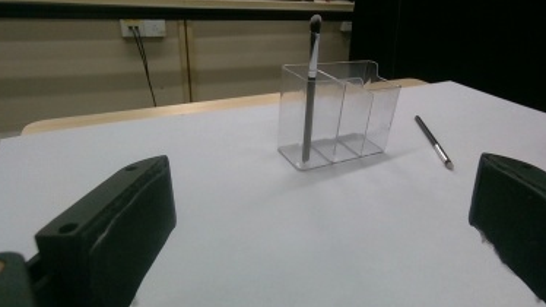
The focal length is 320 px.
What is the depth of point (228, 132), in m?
0.414
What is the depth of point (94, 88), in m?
1.313
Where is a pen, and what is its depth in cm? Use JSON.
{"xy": [440, 149], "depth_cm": 40.6}
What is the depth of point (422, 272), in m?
0.235
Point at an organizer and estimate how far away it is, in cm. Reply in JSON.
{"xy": [355, 97], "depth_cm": 32.8}
